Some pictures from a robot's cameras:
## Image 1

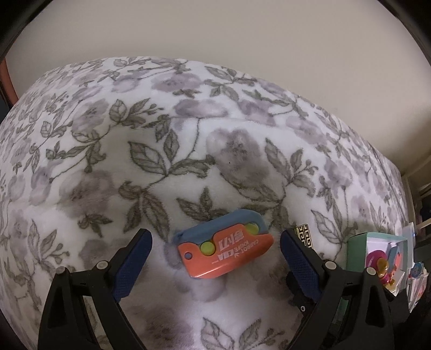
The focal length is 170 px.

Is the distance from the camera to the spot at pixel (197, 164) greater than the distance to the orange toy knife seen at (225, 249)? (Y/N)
Y
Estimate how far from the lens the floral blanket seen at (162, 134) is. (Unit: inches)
6.5 in
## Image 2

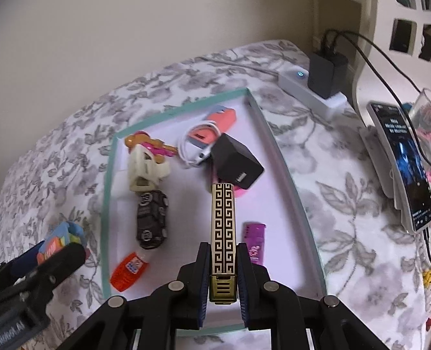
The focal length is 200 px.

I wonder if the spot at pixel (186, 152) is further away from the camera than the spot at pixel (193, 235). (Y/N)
Y
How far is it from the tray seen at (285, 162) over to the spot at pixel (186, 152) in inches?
5.3 in
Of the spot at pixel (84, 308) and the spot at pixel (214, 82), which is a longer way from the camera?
The spot at pixel (214, 82)
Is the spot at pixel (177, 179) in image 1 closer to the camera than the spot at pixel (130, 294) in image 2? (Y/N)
Y
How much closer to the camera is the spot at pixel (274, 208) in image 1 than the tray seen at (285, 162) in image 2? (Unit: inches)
1.8 in
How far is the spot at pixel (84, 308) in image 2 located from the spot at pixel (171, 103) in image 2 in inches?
14.7 in
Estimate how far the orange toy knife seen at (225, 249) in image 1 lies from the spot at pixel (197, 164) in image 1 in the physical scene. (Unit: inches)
3.3 in
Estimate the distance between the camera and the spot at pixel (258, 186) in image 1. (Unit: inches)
6.2 in
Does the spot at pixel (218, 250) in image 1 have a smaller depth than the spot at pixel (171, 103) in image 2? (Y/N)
Y
